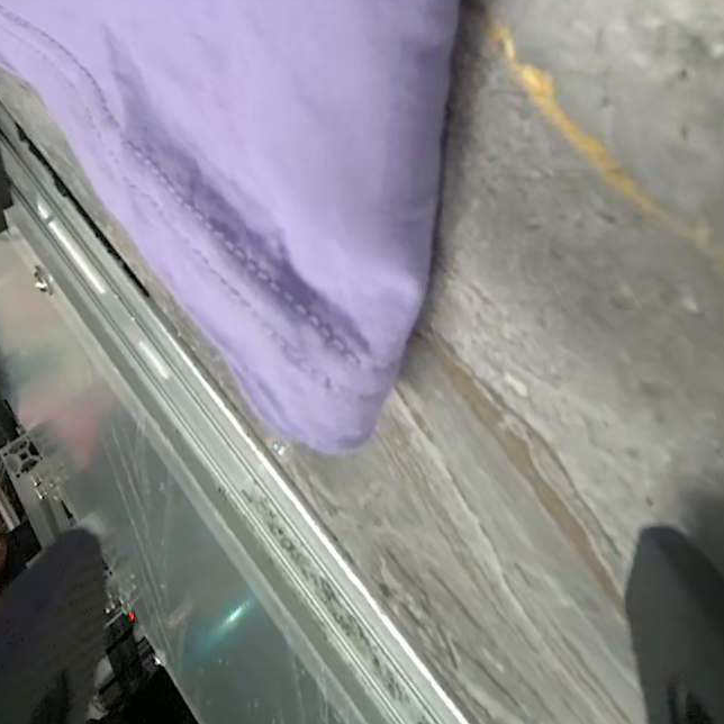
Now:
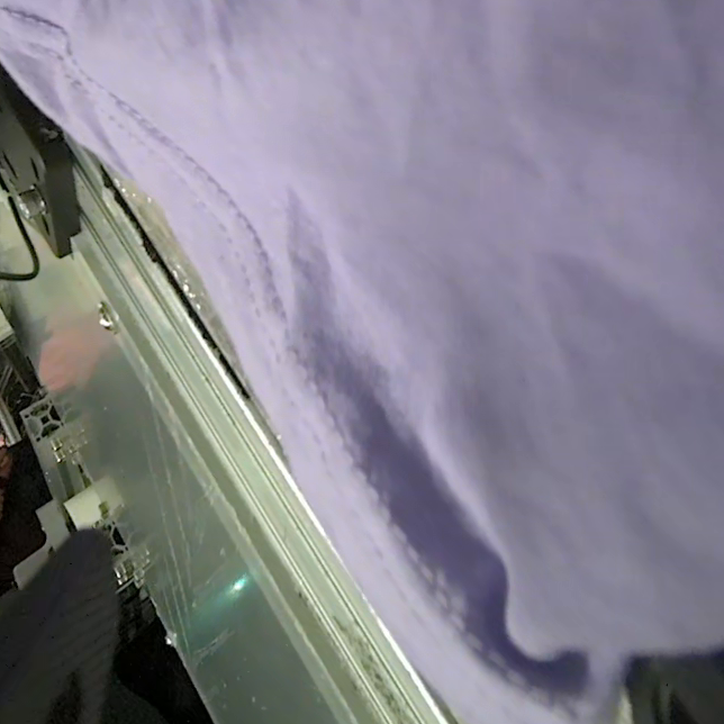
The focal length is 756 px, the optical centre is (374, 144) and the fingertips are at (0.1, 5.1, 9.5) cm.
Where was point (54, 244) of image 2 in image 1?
out of view
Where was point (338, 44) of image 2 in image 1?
out of view
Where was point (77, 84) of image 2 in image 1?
out of view
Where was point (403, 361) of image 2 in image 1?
[197, 120]
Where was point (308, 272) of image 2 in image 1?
[128, 82]
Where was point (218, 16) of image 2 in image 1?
out of view
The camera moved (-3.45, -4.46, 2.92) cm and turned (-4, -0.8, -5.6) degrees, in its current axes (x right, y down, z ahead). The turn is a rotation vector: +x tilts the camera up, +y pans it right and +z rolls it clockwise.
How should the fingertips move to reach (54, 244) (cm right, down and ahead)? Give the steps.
In image 1: out of view, so can't triangulate
Depth by eye ≈ 28.8 cm
Right of the camera ≈ -12.2 cm
Down from the camera ≈ 3.6 cm
From the fingertips = (right, down, depth) - fingertips = (-12.2, 3.6, 28.8) - (0.1, 5.1, 9.5) = (-12.3, -1.5, 19.3) cm
Between the fingers? no
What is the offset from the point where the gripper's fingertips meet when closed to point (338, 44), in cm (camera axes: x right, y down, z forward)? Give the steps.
In image 1: out of view, so can't triangulate
Depth by eye ≈ 8.1 cm
Right of the camera = (x - centre x) · depth / focal length = (338 - 374) · 8.1 / 756 = -0.4 cm
Down from the camera = (y - centre y) · depth / focal length = (44 - 144) · 8.1 / 756 = -1.1 cm
From the fingertips = (right, down, depth) - fingertips = (-0.4, -1.1, 8.1) - (0.1, 5.1, 9.5) = (-0.5, -6.2, -1.4) cm
Between the fingers? no
